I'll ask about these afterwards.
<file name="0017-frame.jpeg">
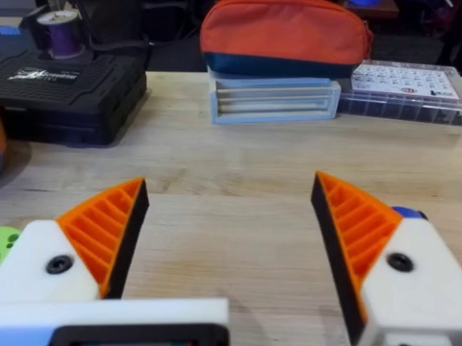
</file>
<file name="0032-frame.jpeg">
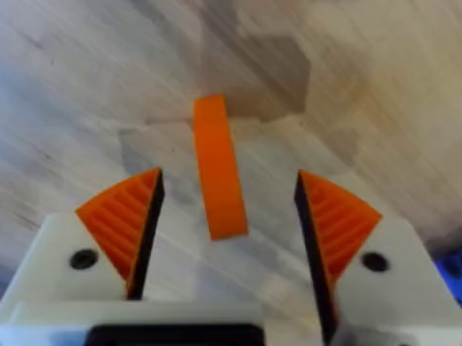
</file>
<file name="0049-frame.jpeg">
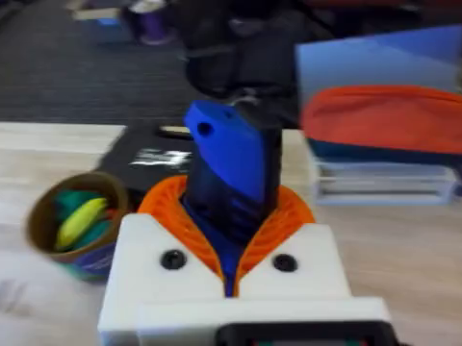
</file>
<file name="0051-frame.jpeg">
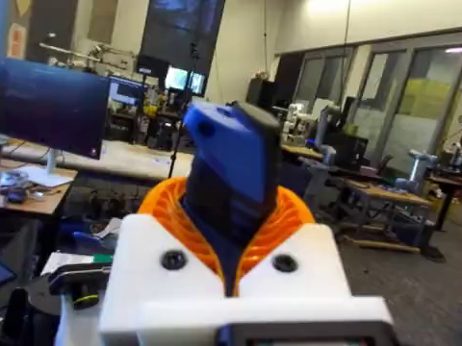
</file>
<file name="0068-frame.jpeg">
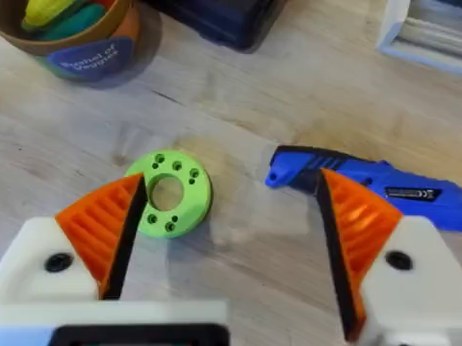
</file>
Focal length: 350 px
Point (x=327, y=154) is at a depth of 33.9cm.
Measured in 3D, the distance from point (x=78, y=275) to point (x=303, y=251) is 27.2cm.
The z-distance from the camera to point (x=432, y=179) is 32.5cm.
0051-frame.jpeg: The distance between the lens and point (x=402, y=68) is 596.3cm.
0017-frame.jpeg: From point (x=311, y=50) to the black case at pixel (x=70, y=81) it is 33.5cm.
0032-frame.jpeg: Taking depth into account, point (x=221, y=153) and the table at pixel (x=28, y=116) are 13.4cm apart.
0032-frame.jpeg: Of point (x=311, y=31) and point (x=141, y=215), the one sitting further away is point (x=311, y=31).
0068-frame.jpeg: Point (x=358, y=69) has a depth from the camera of 39.2cm.
